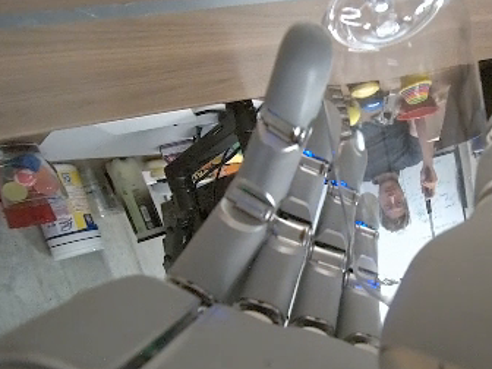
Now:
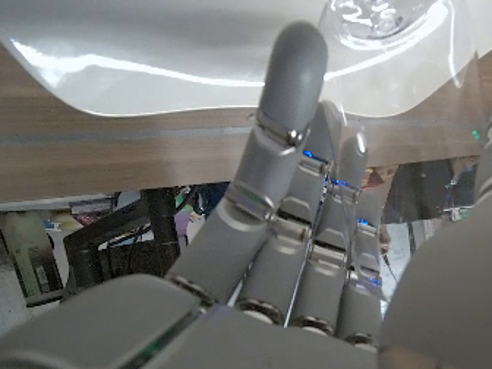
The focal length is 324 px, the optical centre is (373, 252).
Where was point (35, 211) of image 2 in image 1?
[133, 157]
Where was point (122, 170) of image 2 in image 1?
[222, 65]
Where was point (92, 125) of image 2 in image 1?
out of view
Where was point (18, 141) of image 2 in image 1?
[155, 10]
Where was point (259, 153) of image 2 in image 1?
moved
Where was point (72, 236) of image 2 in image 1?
[171, 165]
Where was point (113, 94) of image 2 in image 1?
out of view
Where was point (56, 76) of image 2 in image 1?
out of view
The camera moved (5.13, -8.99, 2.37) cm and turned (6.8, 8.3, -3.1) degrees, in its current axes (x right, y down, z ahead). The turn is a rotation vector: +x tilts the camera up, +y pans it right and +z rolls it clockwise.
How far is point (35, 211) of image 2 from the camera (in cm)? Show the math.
In image 1: (133, 157)
Lens distortion: small, but non-square pixels can throw off triangulation
Depth by eye ≈ 82.3 cm
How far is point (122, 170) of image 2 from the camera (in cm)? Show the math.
In image 1: (222, 65)
Lens distortion: small, but non-square pixels can throw off triangulation
Depth by eye ≈ 36.4 cm
